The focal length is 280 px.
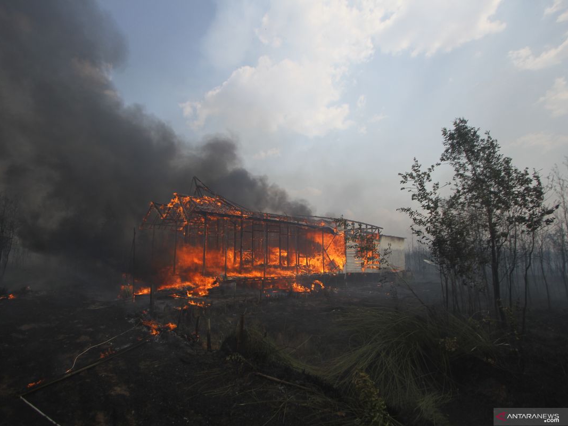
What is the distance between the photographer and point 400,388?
5385mm

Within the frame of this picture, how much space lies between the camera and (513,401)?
5597 millimetres

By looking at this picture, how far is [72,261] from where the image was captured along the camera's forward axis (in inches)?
1150

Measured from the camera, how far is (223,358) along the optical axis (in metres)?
7.43

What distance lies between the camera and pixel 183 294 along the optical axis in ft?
56.1

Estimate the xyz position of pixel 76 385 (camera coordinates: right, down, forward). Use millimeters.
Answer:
(-4684, 3906, 6171)

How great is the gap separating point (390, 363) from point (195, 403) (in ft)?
13.0

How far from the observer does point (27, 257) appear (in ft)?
143

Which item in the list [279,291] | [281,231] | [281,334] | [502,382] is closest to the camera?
[502,382]

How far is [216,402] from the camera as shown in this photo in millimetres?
5462

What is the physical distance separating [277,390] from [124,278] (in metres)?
22.3

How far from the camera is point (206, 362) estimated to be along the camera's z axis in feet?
24.2

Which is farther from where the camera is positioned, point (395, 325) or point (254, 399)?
point (395, 325)

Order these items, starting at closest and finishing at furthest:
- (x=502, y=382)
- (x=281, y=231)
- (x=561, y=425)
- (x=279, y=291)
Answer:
1. (x=561, y=425)
2. (x=502, y=382)
3. (x=279, y=291)
4. (x=281, y=231)

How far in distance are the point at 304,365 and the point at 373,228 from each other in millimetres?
28058

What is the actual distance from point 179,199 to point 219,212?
9.15 feet

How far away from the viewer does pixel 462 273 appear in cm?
876

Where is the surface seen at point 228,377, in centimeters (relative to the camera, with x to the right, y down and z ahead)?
(-127, 376, 635)

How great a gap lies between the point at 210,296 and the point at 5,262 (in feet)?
79.5

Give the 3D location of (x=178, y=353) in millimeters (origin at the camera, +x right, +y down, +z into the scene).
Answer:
(-3086, 4110, 8069)

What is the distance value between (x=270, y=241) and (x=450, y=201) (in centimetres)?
2446

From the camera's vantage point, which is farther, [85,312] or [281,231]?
[281,231]
